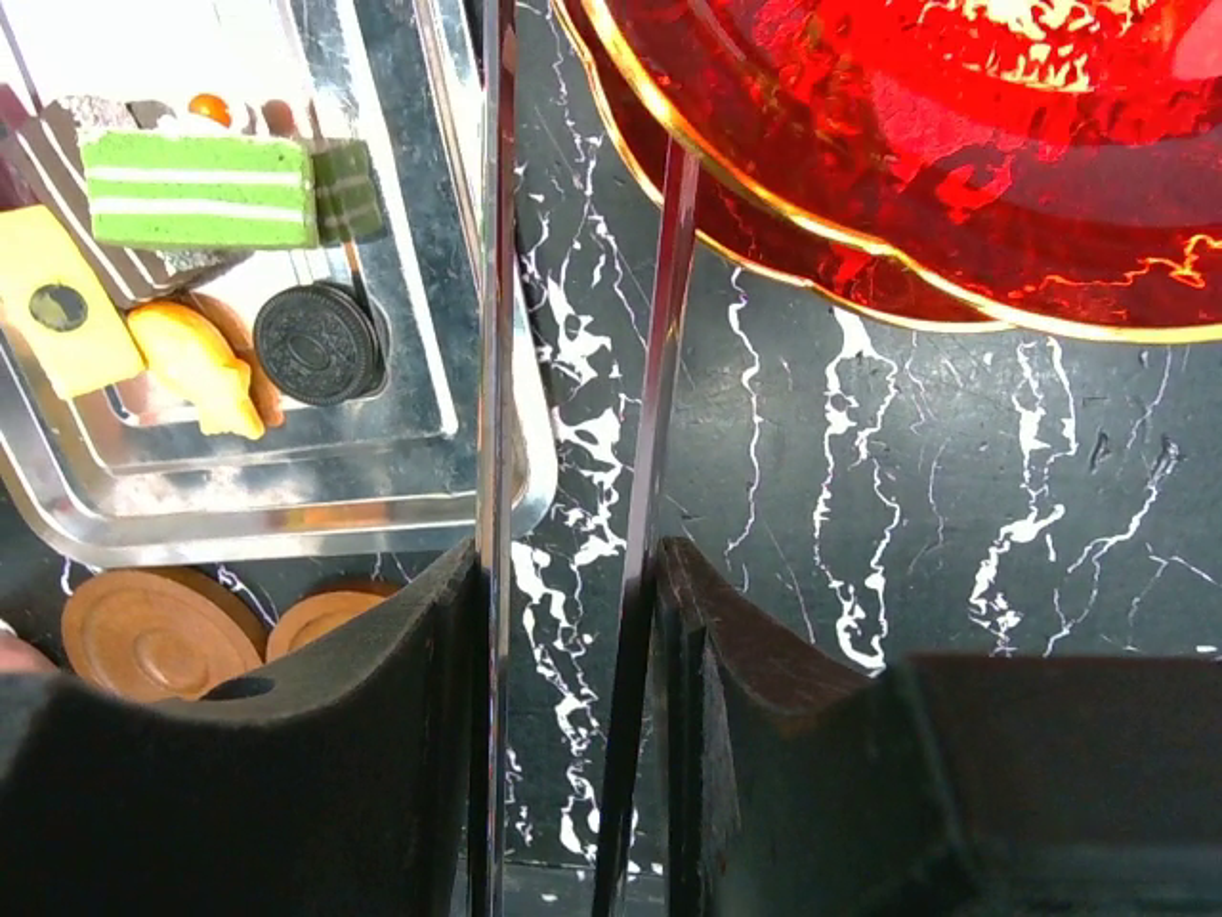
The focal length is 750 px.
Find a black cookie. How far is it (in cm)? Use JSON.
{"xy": [316, 342], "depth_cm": 27.9}
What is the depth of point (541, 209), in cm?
25.9
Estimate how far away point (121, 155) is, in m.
0.23
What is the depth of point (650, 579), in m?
0.13
